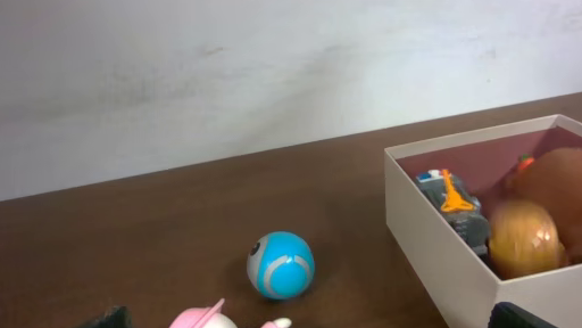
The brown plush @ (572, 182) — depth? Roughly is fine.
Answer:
30 cm
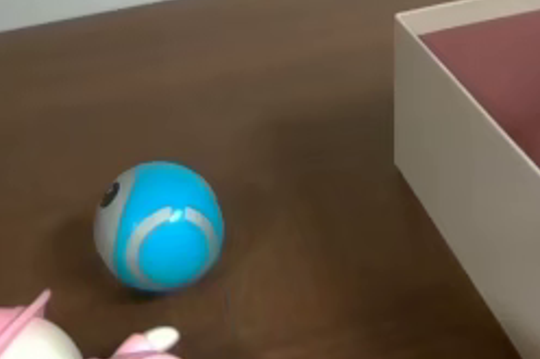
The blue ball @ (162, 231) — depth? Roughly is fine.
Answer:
30 cm
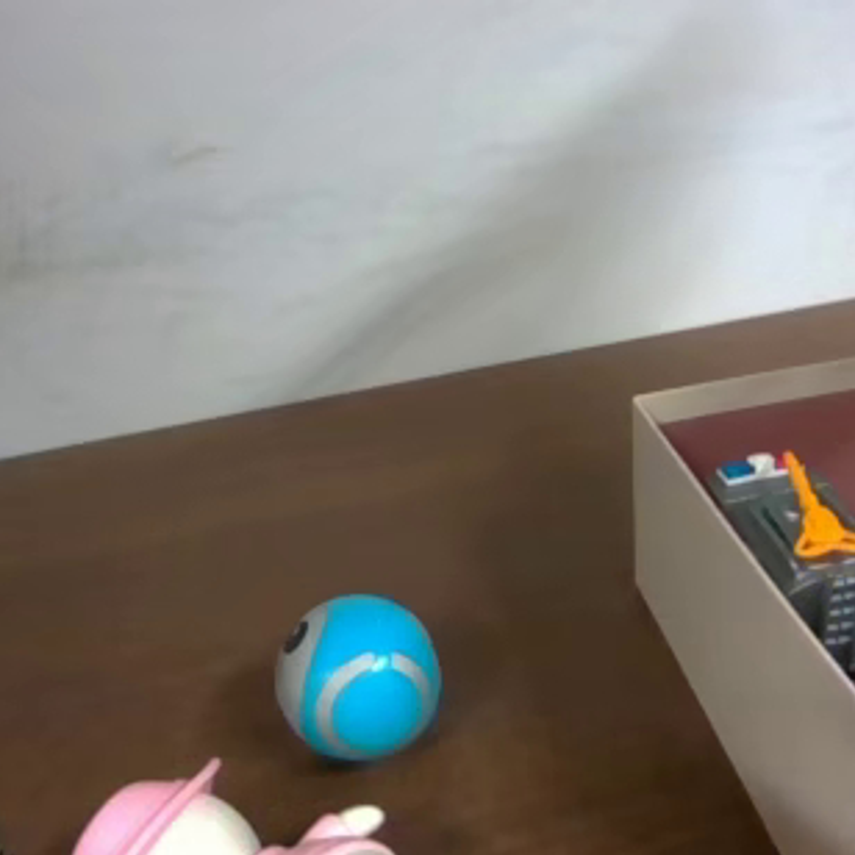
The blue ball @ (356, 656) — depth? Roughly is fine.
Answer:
30 cm
